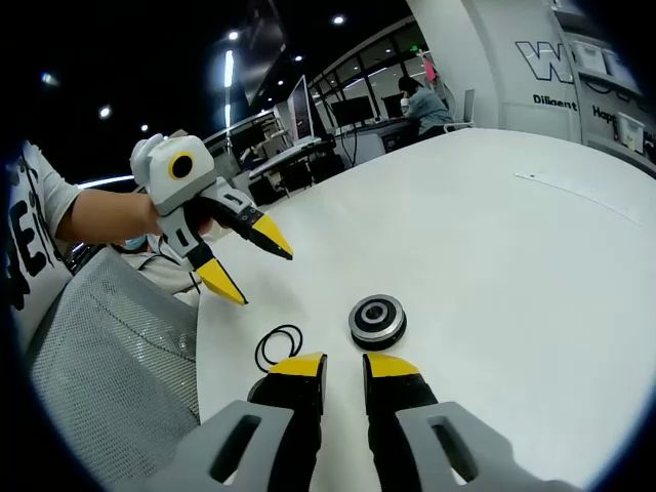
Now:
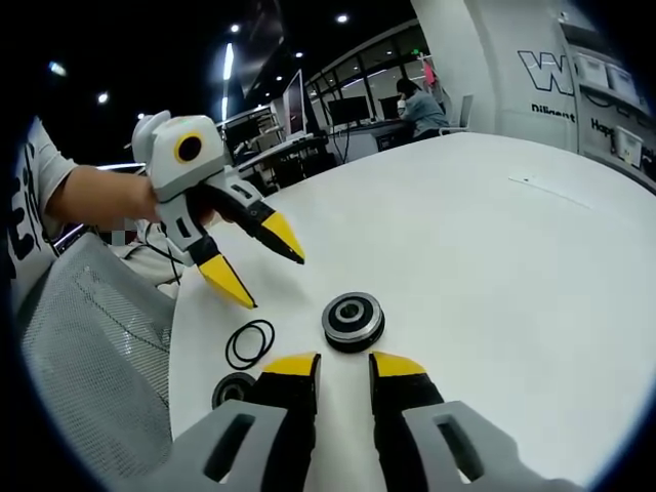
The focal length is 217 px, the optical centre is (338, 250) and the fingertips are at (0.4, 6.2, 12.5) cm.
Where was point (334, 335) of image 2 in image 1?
[361, 335]
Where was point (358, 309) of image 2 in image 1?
[382, 310]
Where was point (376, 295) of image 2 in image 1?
[396, 297]
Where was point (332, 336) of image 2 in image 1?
[359, 336]
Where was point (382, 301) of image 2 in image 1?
[402, 302]
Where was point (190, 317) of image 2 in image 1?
[214, 323]
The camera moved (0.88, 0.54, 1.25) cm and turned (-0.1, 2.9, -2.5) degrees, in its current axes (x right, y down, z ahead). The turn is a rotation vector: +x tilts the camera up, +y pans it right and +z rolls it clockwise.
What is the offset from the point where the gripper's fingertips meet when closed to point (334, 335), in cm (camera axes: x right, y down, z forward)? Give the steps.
In image 1: (361, 335)
Lens distortion: too large to triangulate
Estimated depth ≈ 13.2 cm
Right of the camera ≈ -0.2 cm
Down from the camera ≈ 5.5 cm
Offset = (right, down, depth) - fingertips = (-0.2, 5.5, 13.2) - (0.4, 6.2, 12.5) = (-0.6, -0.7, 0.7) cm
Between the fingers? maybe
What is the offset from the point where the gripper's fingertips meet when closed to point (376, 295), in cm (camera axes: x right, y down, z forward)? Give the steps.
In image 1: (396, 297)
Lens distortion: small
Corrected for the turn = (396, 297) rotated by (0.1, -2.9, 2.5) degrees = (382, 298)
Parallax in x = 382 - 376 = 6 px, too small to triangulate
Estimated depth ≈ 17.4 cm
Right of the camera = (x - centre x) × depth / focal length = (376 - 338) × 17.4 / 217 = 3.0 cm
Down from the camera = (y - centre y) × depth / focal length = (295 - 250) × 17.4 / 217 = 3.6 cm
Offset = (right, down, depth) - fingertips = (3.0, 3.6, 17.4) - (0.4, 6.2, 12.5) = (2.6, -2.6, 4.9) cm
Between the fingers? no
